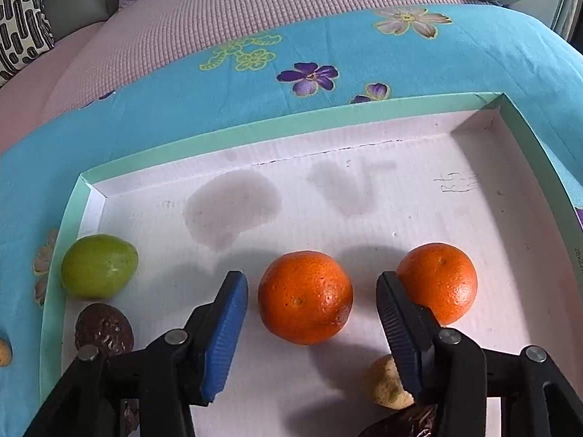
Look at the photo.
[request] width of the orange at column 304, row 290? Use a full sentence.
[reply] A gripper closing on the orange at column 304, row 290 needs an opening of about 0.037 meters.
[request] Can you tell how far the tray is from the camera? Use a full sentence.
[reply] The camera sees the tray at a depth of 0.169 meters.
[request] Q: distance between the green fruit at column 98, row 265 and the tray at column 362, row 184? Use a full sentence.
[reply] Going straight from the green fruit at column 98, row 265 to the tray at column 362, row 184 covers 0.154 meters.
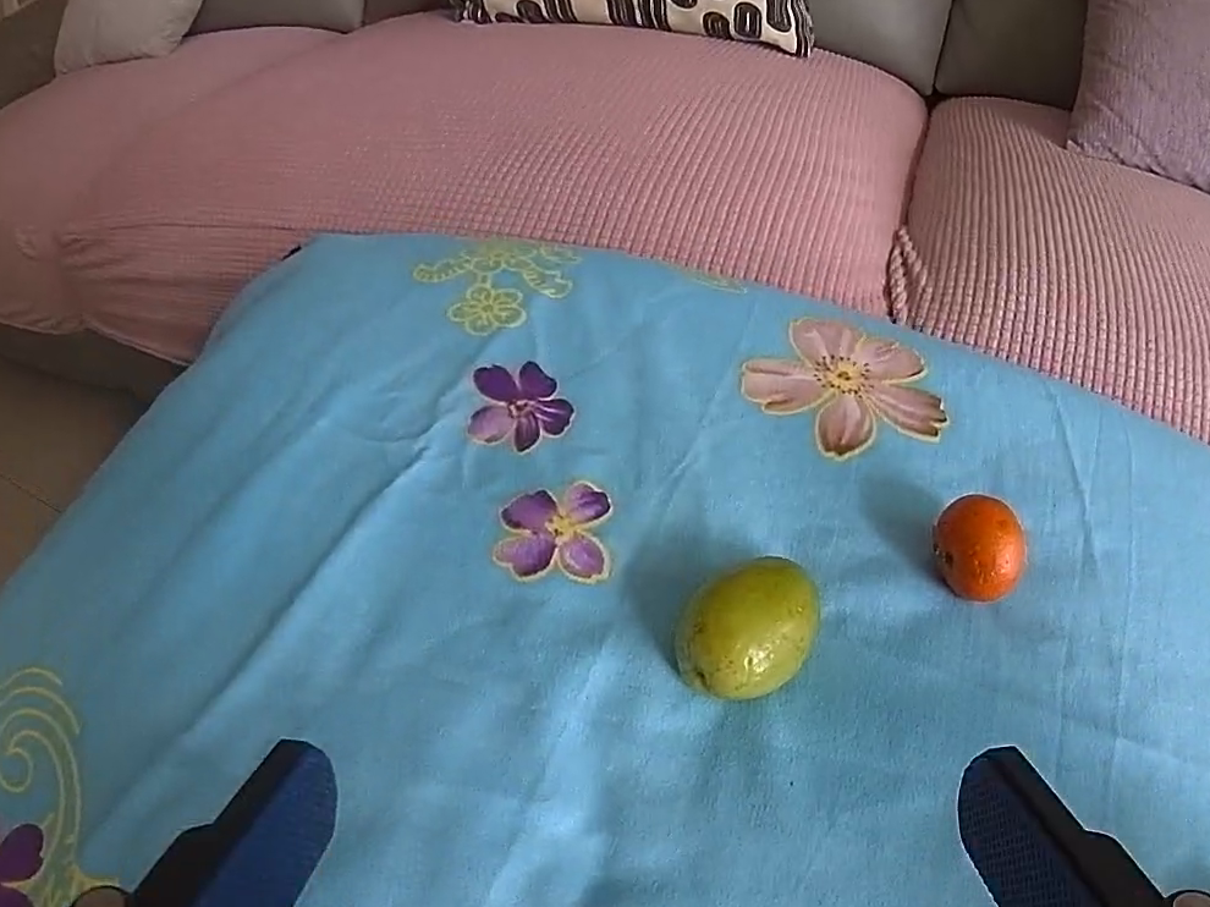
[request] width of the yellow-green fruit at column 747, row 633? Use a full sentence.
[reply] A gripper closing on the yellow-green fruit at column 747, row 633 needs an opening of about 0.048 meters.
[request] Can you tell how far the yellow-green fruit at column 747, row 633 is from the camera? Use a full sentence.
[reply] The camera sees the yellow-green fruit at column 747, row 633 at a depth of 0.212 meters.
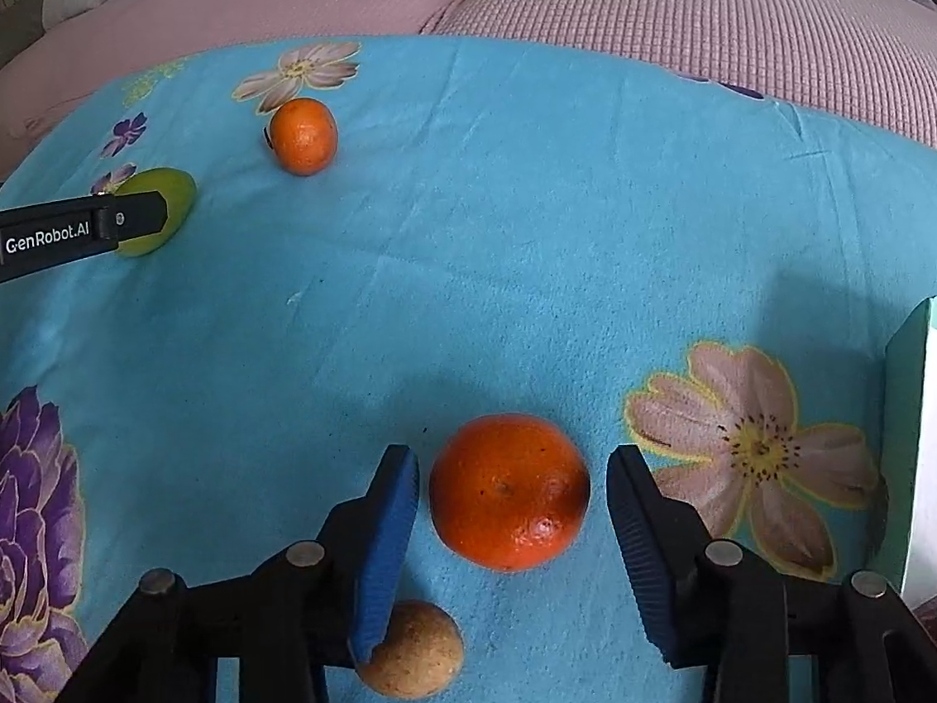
[request] width of the tangerine at column 508, row 489? Use a full sentence.
[reply] A gripper closing on the tangerine at column 508, row 489 needs an opening of about 0.037 meters.
[request] Can you tell how far the green fruit at column 177, row 186 is from the camera? Use a full sentence.
[reply] The camera sees the green fruit at column 177, row 186 at a depth of 0.200 meters.
